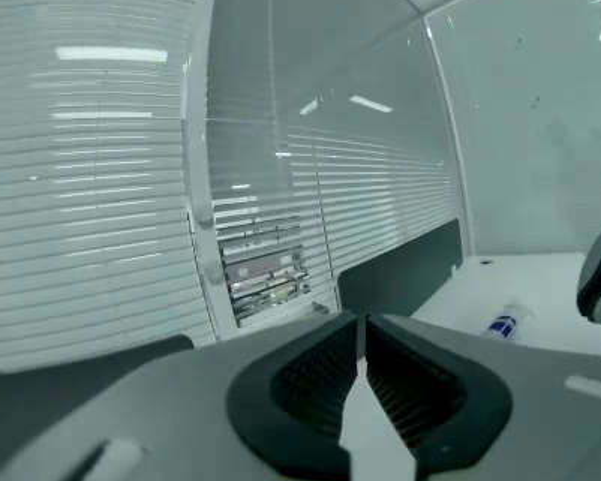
[request] is the point at (324,162) behind the point at (433,228) depth-wise
Write 1 for yes and 0 for no.
[reply] 0
[request] Depth of the point at (346,209) minus depth of the point at (200,342)? Roughly is fine. Write numbers in words.
[reply] eight inches
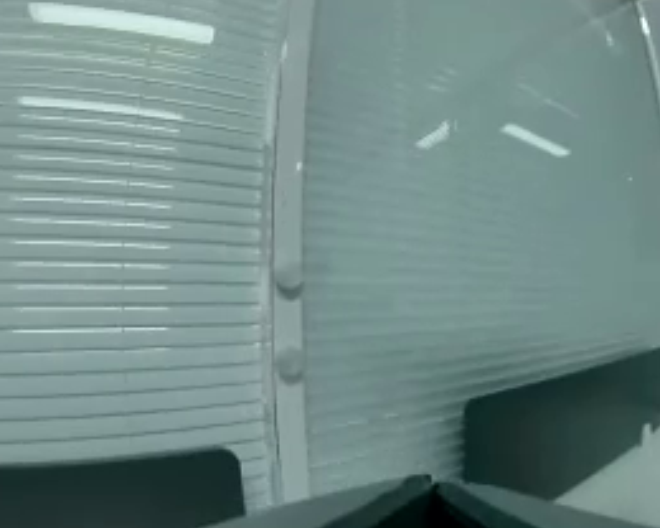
[request] is the point at (387,448) behind the point at (102,498) depth-wise
Write 1 for yes and 0 for no.
[reply] 1
[request] Depth of the point at (587,222) minus depth of the point at (524,351)? Roughly is fine. Write numbers in words.
[reply] five inches
